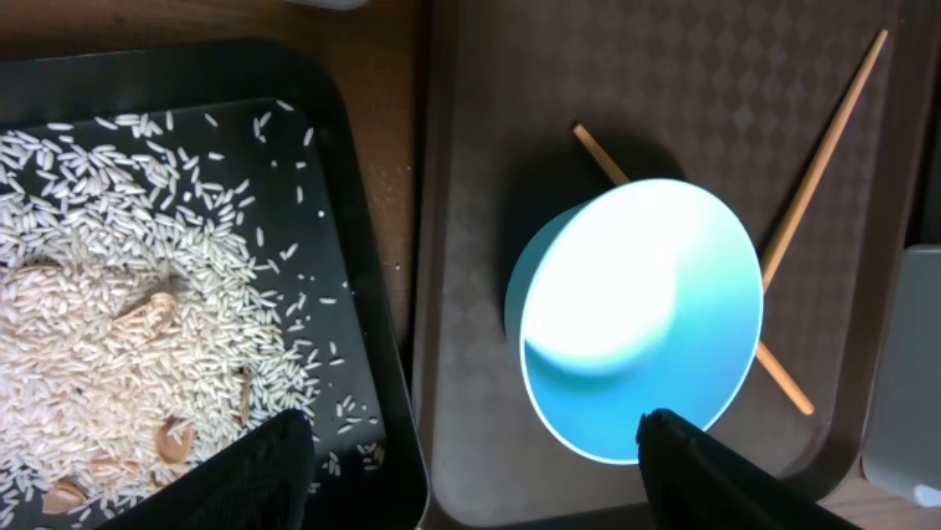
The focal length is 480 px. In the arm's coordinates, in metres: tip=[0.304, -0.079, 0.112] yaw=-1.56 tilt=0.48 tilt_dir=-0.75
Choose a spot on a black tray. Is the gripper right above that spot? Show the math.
Black tray: at (227, 78)
Where the gripper would land: (390, 328)
Gap right in the image ≈ -0.053 m
Gap up in the image ≈ 0.089 m
Image right, in the arm's axes = (cos(yaw), sin(yaw)) = (cos(-1.56), sin(-1.56)) = (0.011, -1.000)
Image up, in the arm's axes = (-sin(yaw), cos(yaw)) = (1.000, 0.011)
Move = gap right * image right + gap up * image up = -0.053 * (0.011, -1.000) + 0.089 * (1.000, 0.011) = (0.088, 0.054) m
New position = tip + move = (0.304, -0.079) + (0.088, 0.054) = (0.392, -0.025) m
Distance to move = sqrt(0.088^2 + 0.054^2) = 0.103 m
Lined up (within 0.02 m)? 0.103 >= 0.02, so no
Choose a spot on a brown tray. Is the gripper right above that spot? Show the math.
Brown tray: at (700, 83)
Where the gripper would land: (390, 328)
Gap right in the image ≈ 0.163 m
Gap up in the image ≈ 0.111 m
Image right, in the arm's axes = (cos(yaw), sin(yaw)) = (cos(-1.56), sin(-1.56)) = (0.011, -1.000)
Image up, in the arm's axes = (-sin(yaw), cos(yaw)) = (1.000, 0.011)
Move = gap right * image right + gap up * image up = 0.163 * (0.011, -1.000) + 0.111 * (1.000, 0.011) = (0.113, -0.162) m
New position = tip + move = (0.304, -0.079) + (0.113, -0.162) = (0.417, -0.241) m
Distance to move = sqrt(0.113^2 + (-0.162)^2) = 0.198 m
Lined up (within 0.02 m)? 0.198 >= 0.02, so no
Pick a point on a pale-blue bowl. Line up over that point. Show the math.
Pale-blue bowl: at (644, 256)
Where the gripper would land: (390, 328)
Gap right in the image ≈ 0.127 m
Gap up in the image ≈ 0.024 m
Image right, in the arm's axes = (cos(yaw), sin(yaw)) = (cos(-1.56), sin(-1.56)) = (0.011, -1.000)
Image up, in the arm's axes = (-sin(yaw), cos(yaw)) = (1.000, 0.011)
Move = gap right * image right + gap up * image up = 0.127 * (0.011, -1.000) + 0.024 * (1.000, 0.011) = (0.025, -0.127) m
New position = tip + move = (0.304, -0.079) + (0.025, -0.127) = (0.329, -0.206) m
Distance to move = sqrt(0.025^2 + (-0.127)^2) = 0.129 m
Already lined up (within 0.02 m)? 0.129 >= 0.02, so no
